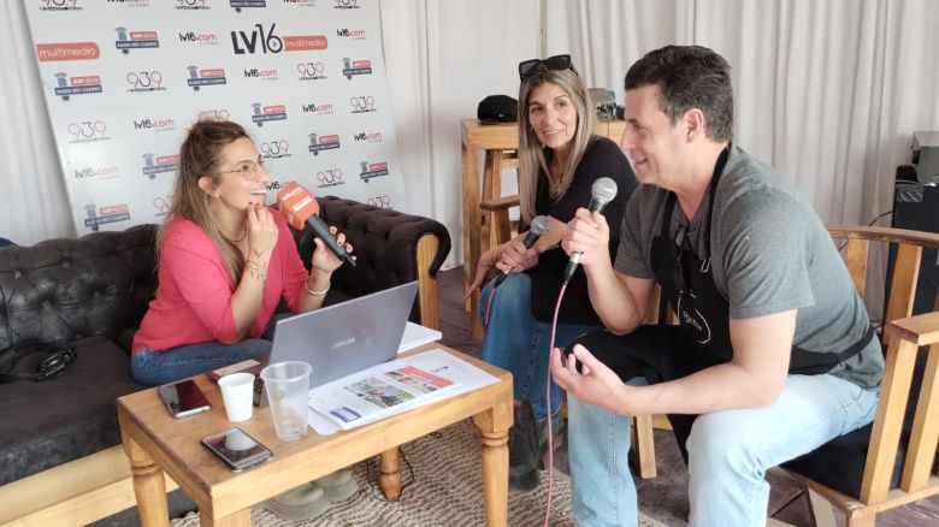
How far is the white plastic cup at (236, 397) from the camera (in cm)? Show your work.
Edge pixels: (236, 372), (236, 422)
Real span ≈ 9.6 cm
Apparent span = 422 − 372 = 50 px
Focal length ≈ 750 px
Distance = focal length × real span / apparent span = 750 × 9.6 / 50 = 144.0 cm
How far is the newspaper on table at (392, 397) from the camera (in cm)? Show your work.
Edge pixels: (309, 424), (482, 370)
Real span ≈ 38.1 cm
Apparent span = √((482 − 309)² + (424 − 370)²) = 181 px
Distance = focal length × real span / apparent span = 750 × 38.1 / 181 = 157.9 cm
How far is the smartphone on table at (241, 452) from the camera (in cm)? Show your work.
Edge pixels: (200, 441), (273, 456)
Real span ≈ 13.1 cm
Apparent span = √((273 − 200)² + (456 − 441)²) = 75 px
Distance = focal length × real span / apparent span = 750 × 13.1 / 75 = 131.0 cm
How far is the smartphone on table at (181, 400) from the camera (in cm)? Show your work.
Edge pixels: (163, 404), (203, 392)
Real span ≈ 8.6 cm
Apparent span = √((203 − 163)² + (404 − 392)²) = 42 px
Distance = focal length × real span / apparent span = 750 × 8.6 / 42 = 153.6 cm
